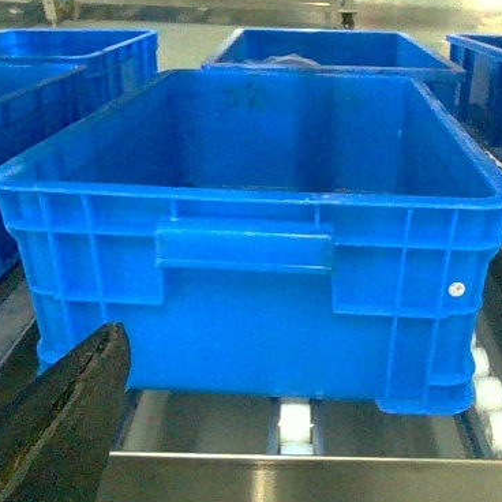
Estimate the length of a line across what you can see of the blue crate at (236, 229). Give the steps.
True span ≈ 29.5 cm
Endpoints: (0, 207), (494, 253)
Span in pixels = √((494 - 0)² + (253 - 207)²) = 496 px
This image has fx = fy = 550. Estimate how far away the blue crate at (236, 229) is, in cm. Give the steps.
Distance = focal length · true span / span in pixels = 550 · 29.5 / 496 = 32.7 cm
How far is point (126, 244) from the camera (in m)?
0.329
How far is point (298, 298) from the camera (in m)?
0.341
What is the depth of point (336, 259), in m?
0.327
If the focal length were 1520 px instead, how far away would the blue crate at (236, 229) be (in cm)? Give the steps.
Distance = focal length · true span / span in pixels = 1520 · 29.5 / 496 = 90.4 cm
